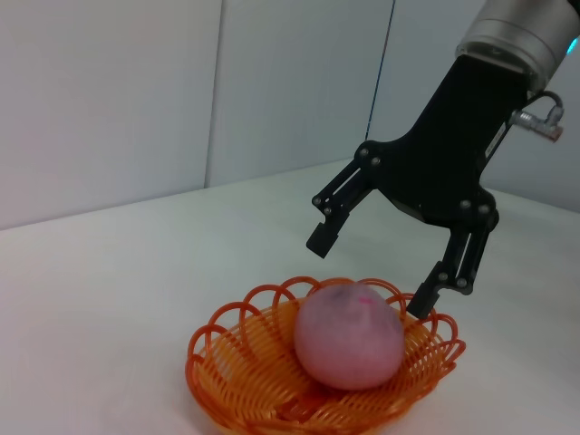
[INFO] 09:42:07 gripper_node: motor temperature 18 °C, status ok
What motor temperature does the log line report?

18 °C

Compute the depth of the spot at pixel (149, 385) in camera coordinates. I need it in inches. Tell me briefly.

Close to 12.0 inches.

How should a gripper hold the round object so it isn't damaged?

Gently, around its sides

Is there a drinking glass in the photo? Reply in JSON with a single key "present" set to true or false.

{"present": false}

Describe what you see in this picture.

A black two-fingered robot gripper is poised above a round pink object that looks like a peach, sitting in an orange woven basket on a white surface.

